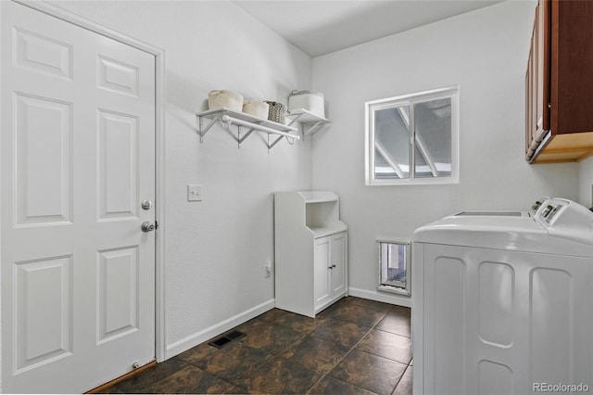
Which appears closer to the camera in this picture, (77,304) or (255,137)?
(77,304)

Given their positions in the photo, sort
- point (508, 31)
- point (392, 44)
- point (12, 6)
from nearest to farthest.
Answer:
point (12, 6), point (508, 31), point (392, 44)

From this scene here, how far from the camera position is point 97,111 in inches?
67.9

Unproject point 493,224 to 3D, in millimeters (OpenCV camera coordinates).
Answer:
(913, 127, 1466)

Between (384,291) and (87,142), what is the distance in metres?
2.70

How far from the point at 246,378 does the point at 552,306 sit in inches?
61.6

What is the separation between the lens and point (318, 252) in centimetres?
279

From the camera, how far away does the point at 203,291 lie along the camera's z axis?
2293 mm

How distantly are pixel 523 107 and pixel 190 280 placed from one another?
111 inches

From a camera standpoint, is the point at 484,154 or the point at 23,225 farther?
the point at 484,154

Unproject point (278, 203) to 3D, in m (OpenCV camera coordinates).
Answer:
(-0.17, 0.06, 2.95)

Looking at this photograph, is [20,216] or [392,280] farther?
[392,280]

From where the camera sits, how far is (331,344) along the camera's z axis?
2.23 m

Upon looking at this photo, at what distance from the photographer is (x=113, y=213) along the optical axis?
5.92 ft

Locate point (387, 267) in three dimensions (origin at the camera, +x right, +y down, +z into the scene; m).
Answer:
(0.90, 0.69, 3.13)

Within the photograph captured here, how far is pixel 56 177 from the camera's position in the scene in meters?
1.58

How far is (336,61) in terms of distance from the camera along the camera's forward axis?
337 centimetres

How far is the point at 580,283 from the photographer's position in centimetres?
122

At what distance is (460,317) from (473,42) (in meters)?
2.32

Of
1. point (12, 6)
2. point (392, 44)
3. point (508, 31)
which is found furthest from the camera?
point (392, 44)

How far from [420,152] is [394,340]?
1.71 metres

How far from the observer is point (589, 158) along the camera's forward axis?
1.90 m

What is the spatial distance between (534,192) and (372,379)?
1864 millimetres
